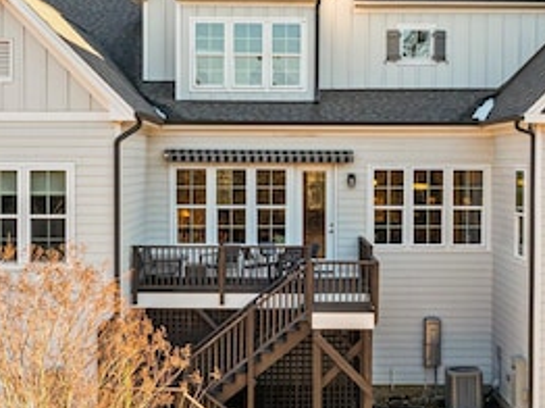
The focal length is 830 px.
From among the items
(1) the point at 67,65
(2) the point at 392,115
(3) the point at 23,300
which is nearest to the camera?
(3) the point at 23,300

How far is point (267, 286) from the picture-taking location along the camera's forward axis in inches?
582

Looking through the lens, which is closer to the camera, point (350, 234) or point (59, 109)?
point (59, 109)

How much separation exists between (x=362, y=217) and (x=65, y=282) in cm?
824

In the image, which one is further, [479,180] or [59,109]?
[479,180]

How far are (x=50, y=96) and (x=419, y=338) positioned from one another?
334 inches

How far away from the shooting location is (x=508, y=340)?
50.7 feet

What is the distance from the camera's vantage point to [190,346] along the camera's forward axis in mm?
14589

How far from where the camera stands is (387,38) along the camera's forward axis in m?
17.9

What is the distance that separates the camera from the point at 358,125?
16469 millimetres

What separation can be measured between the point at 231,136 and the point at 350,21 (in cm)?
376

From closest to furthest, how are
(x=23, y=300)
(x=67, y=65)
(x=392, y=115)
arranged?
(x=23, y=300) → (x=67, y=65) → (x=392, y=115)

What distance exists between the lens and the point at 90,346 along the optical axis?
979cm

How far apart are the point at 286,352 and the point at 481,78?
24.8 ft

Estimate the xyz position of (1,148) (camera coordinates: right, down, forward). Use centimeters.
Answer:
(-460, -93, 1418)

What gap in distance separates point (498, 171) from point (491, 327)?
10.4 feet

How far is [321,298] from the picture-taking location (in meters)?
14.4

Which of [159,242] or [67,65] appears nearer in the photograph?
[67,65]

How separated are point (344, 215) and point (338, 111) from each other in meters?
2.12

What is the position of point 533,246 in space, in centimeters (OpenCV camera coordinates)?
(444, 72, 1399)

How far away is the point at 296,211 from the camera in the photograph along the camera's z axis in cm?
1688

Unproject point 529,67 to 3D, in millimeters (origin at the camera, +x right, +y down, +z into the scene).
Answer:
(5329, -2823, 17123)

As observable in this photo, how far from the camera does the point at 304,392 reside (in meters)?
15.9
